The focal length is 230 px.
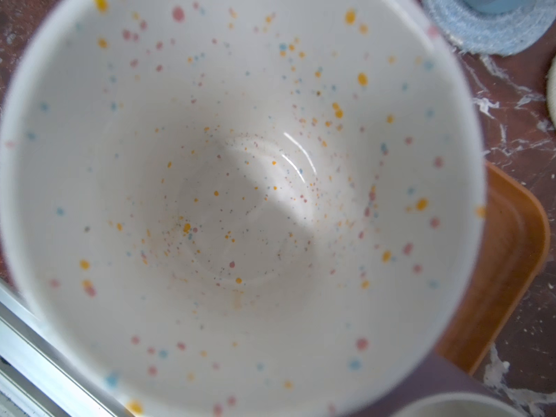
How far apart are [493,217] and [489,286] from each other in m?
0.049

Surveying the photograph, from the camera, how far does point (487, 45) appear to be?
0.204 meters

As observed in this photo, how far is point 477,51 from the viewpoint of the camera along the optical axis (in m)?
0.205

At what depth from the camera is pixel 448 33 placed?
0.201 m

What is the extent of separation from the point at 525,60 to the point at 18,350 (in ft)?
1.482

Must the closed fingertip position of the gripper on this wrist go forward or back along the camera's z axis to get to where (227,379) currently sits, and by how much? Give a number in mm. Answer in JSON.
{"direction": "back", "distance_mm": 41}

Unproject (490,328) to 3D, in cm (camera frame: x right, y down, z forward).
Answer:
(15.1, 8.1, 19.0)

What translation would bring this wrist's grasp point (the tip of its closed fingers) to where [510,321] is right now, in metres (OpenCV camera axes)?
(0.190, 0.030, 0.112)

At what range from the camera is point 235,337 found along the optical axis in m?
0.070

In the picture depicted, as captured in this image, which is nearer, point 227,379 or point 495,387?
point 227,379

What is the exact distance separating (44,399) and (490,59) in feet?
1.413

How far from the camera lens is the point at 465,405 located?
10.2cm

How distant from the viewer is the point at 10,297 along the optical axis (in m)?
0.159

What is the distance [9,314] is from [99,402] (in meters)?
0.096

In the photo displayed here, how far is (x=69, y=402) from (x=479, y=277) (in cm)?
32.8

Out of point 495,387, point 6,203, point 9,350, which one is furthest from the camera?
point 495,387

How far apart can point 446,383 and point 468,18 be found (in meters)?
0.238

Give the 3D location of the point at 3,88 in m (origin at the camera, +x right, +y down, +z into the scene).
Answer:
(-0.220, -0.091, 0.163)

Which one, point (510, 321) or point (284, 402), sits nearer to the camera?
point (284, 402)

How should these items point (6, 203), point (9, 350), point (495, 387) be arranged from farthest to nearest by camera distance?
point (495, 387) → point (9, 350) → point (6, 203)

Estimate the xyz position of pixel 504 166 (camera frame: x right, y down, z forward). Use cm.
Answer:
(17.5, -3.1, 20.9)

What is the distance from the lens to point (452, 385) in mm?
105

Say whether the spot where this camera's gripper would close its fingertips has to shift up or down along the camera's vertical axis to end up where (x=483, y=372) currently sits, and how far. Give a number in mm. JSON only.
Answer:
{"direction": "down", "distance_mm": 66}

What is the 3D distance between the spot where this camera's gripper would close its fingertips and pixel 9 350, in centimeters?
21.4

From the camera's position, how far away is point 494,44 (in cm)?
20.4

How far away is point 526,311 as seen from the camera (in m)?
0.207
